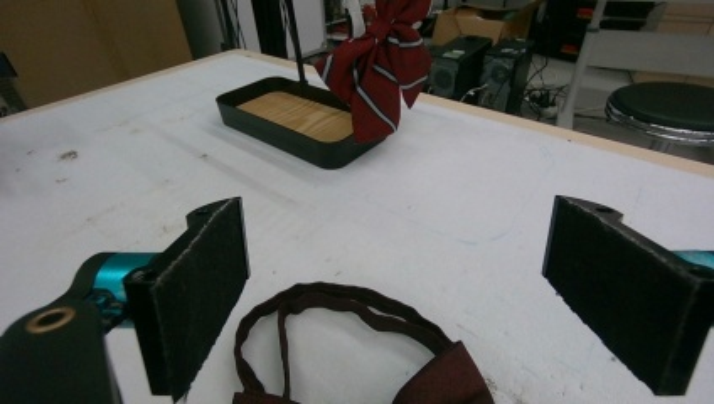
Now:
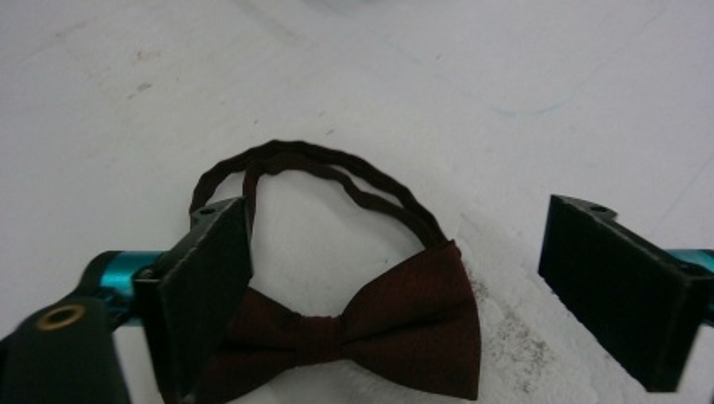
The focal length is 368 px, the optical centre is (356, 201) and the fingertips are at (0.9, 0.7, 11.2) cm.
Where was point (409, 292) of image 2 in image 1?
[438, 389]
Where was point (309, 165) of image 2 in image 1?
[329, 301]
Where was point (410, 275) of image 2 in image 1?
[435, 372]
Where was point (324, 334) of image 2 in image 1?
out of view
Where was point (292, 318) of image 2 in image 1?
out of view
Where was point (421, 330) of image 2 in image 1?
out of view
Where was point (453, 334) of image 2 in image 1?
out of view
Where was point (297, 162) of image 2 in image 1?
[318, 299]
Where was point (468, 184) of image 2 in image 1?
[457, 299]
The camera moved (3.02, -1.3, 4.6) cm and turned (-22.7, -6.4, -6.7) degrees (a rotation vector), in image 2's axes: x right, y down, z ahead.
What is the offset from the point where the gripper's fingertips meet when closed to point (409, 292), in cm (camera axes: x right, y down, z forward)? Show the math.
In image 1: (438, 389)
Lens distortion: small
With the camera's turn undone = (438, 389) rotated by (22.7, 6.4, 6.7) degrees = (458, 241)
Parallax in y = 241 − 292 = -51 px
Pixels from centre = 241 − 201 = 40 px
Depth = (focal length × move down − pixels from centre × move ahead) ÷ parallax = (368 × (-1.3) − 40 × 4.6) ÷ (-51) = (-478.4 − 184) ÷ (-51) = -662.4 ÷ (-51) = 13.0 cm
Right of the camera = (x − centre x) × depth ÷ focal length = (409 − 356) × 13.0 ÷ 368 = 1.9 cm
Down from the camera = (y − centre y) × depth ÷ focal length = (292 − 201) × 13.0 ÷ 368 = 3.2 cm
From the fingertips = (right, down, depth) − fingertips = (1.9, 3.2, 13.0) − (0.9, 0.7, 11.2) = (1.0, 2.5, 1.8) cm
Would closing now pinch that exact spot? no
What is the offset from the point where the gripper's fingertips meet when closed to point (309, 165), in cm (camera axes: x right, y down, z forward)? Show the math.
In image 1: (329, 301)
Lens distortion: small
With the camera's turn undone = (329, 301) rotated by (22.7, 6.4, 6.7) degrees = (368, 151)
Parallax in x = 368 − 309 = 59 px
Pixels from centre = 368 − 356 = 12 px
Depth = (focal length × move right − pixels from centre × move ahead) ÷ parallax = (368 × 3.02 − 12 × 4.6) ÷ 59 = (1111.36 − 55.2) ÷ 59 = 1056.16 ÷ 59 = 17.9 cm
Right of the camera = (x − centre x) × depth ÷ focal length = (309 − 356) × 17.9 ÷ 368 = -2.3 cm
Down from the camera = (y − centre y) × depth ÷ focal length = (165 − 201) × 17.9 ÷ 368 = -1.8 cm
From the fingertips = (right, down, depth) − fingertips = (-2.3, -1.8, 17.9) − (0.9, 0.7, 11.2) = (-3.2, -2.5, 6.7) cm
Would closing now pinch that exact spot? no
